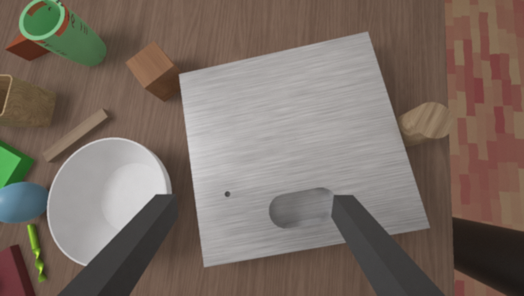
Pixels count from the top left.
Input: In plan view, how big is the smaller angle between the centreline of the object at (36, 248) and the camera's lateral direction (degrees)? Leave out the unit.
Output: 66
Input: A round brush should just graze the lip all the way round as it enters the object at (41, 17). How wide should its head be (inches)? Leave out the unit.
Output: 1.7
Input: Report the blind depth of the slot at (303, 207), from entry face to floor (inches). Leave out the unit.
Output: 0.9
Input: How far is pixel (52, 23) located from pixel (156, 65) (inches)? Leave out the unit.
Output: 5.7
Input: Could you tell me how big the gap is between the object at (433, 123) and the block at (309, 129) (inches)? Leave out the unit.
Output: 0.2
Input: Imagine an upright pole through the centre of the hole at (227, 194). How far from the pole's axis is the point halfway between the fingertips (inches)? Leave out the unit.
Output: 1.3
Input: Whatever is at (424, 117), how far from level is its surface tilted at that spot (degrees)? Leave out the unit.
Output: 0
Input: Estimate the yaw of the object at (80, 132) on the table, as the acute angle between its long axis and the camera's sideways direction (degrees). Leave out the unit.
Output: 38
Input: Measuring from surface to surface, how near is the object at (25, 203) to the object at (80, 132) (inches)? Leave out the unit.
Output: 1.0
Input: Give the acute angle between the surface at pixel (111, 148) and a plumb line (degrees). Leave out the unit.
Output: 27
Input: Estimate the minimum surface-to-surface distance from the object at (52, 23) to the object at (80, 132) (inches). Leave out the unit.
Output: 2.5
